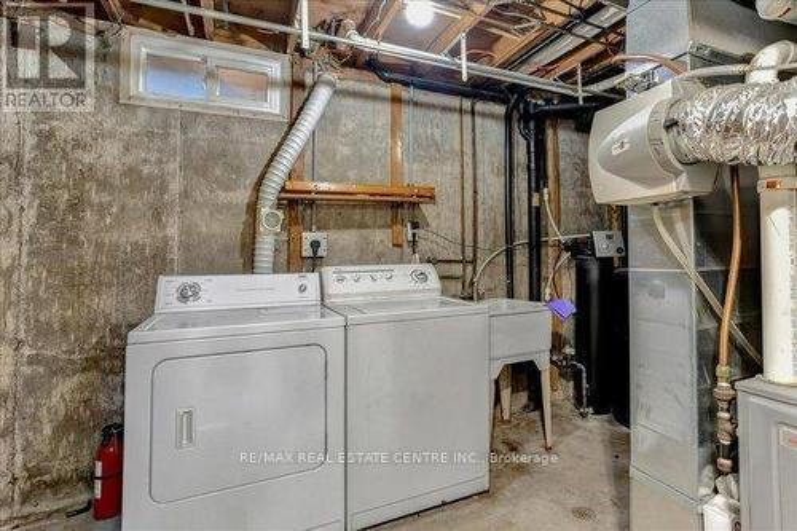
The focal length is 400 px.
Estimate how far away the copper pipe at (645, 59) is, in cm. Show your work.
Edge pixels: (613, 56), (686, 69)
Actual span: about 28.4 cm
Span in the image = sqrt((686 - 613)^2 + (69 - 56)^2) = 74 px
Depth = focal length * actual span / span in the image = 400 * 28.4 / 74 = 153.5 cm
